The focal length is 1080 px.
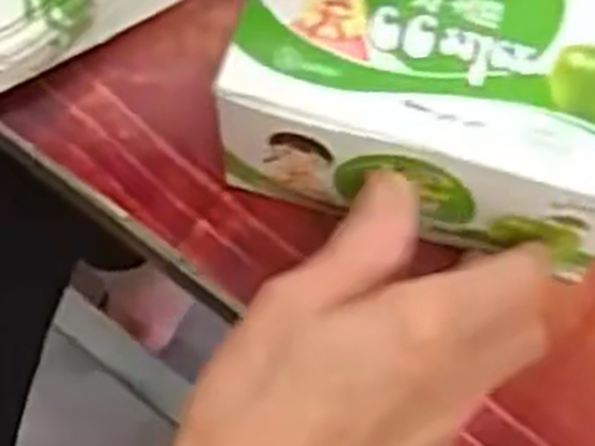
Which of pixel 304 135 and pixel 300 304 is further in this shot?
pixel 304 135

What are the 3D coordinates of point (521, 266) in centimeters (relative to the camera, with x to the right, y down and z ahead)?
(7.2, 1.4, 35.1)

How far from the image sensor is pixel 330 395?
306mm

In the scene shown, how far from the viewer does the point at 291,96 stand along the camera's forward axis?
1.181ft

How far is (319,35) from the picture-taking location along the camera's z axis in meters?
0.365

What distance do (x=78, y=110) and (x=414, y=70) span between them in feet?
0.500

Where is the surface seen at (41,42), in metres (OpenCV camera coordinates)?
(-0.104, -0.073, 0.433)

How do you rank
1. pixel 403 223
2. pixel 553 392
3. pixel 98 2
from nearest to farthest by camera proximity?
pixel 403 223 < pixel 553 392 < pixel 98 2

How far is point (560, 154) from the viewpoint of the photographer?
0.351 metres

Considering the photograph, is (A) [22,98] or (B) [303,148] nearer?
(B) [303,148]

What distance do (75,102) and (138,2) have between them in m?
0.050

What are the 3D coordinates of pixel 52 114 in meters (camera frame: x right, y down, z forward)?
(-0.101, -0.045, 0.441)

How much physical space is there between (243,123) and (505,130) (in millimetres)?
90

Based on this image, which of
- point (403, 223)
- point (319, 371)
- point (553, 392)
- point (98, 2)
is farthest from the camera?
point (98, 2)

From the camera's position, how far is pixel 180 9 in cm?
46.2

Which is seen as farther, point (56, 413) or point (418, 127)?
point (56, 413)

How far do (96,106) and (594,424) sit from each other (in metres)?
0.231

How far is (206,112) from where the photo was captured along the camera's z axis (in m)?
0.451

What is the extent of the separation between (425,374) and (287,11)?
13.3cm

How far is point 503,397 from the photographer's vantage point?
391mm

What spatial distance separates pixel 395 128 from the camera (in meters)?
0.358

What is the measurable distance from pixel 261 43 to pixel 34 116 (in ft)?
0.420

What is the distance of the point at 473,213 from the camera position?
0.384m
